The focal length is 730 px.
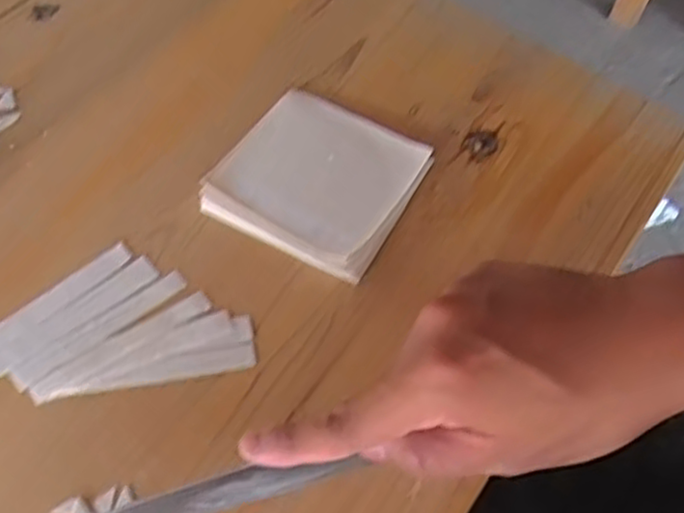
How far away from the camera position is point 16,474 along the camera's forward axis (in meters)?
0.346

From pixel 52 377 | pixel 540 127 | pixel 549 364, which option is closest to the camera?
pixel 549 364

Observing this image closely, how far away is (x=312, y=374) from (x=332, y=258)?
0.218 feet

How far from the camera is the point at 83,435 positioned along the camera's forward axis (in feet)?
1.175

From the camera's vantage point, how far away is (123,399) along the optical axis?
0.367m

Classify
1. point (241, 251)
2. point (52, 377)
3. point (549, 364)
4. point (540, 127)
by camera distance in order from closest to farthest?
point (549, 364)
point (52, 377)
point (241, 251)
point (540, 127)

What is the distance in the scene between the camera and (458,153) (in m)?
0.462

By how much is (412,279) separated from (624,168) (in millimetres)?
160

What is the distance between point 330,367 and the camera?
384mm

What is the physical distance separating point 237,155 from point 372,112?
98 mm

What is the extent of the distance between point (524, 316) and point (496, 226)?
0.158 metres

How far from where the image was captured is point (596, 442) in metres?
0.294

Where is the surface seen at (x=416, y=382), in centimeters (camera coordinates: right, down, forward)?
(2.8, 4.8, 28.2)

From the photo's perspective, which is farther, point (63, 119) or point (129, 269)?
point (63, 119)

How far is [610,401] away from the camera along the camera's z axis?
28.2 cm

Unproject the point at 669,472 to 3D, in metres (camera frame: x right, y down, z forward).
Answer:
(0.193, 0.127, 0.438)

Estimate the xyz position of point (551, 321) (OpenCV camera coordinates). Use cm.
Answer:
(8.2, 2.5, 28.8)

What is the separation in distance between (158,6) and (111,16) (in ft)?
0.108

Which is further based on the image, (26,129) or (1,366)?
(26,129)

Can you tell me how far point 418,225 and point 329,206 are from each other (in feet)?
0.176

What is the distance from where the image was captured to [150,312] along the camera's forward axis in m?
0.389

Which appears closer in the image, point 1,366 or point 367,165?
point 1,366

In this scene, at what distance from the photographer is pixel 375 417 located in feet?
0.944
